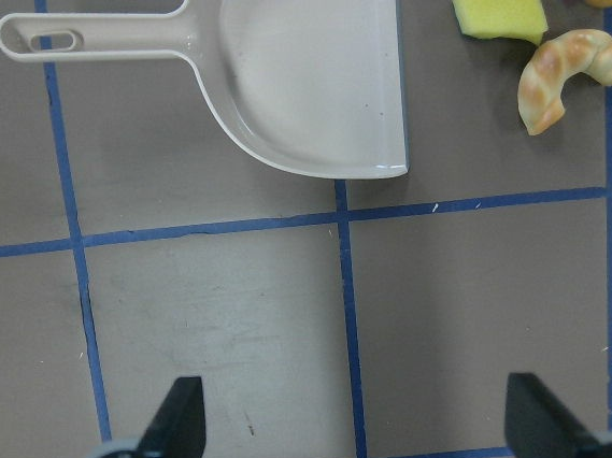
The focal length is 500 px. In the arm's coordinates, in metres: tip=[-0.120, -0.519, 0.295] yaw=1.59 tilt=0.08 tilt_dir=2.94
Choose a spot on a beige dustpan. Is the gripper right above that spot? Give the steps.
Beige dustpan: at (310, 86)
Going straight down, the gripper lands at: (333, 257)
Gap right in the picture: about -0.018 m
Gap up in the picture: about 0.147 m
Picture right, in the arm's axes = (cos(yaw), sin(yaw)) = (cos(1.59), sin(1.59)) = (-0.019, 1.000)
Picture up, in the arm's axes = (-sin(yaw), cos(yaw)) = (-1.000, -0.019)
Move = gap right * picture right + gap up * picture up = -0.018 * (-0.019, 1.000) + 0.147 * (-1.000, -0.019) = (-0.147, -0.021) m
New position = tip + move = (-0.120, -0.519) + (-0.147, -0.021) = (-0.267, -0.540) m
Distance to move = sqrt((-0.147)^2 + (-0.021)^2) = 0.148 m
Lined up (within 0.02 m)? 0.148 >= 0.02, so no
